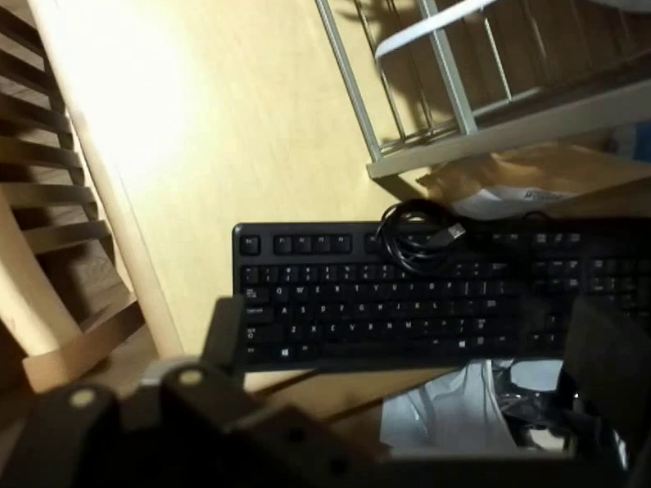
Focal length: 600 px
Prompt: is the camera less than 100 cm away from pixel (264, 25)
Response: Yes.

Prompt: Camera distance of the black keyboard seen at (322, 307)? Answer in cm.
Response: 59 cm.

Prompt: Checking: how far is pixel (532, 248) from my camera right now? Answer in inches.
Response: 25 in.

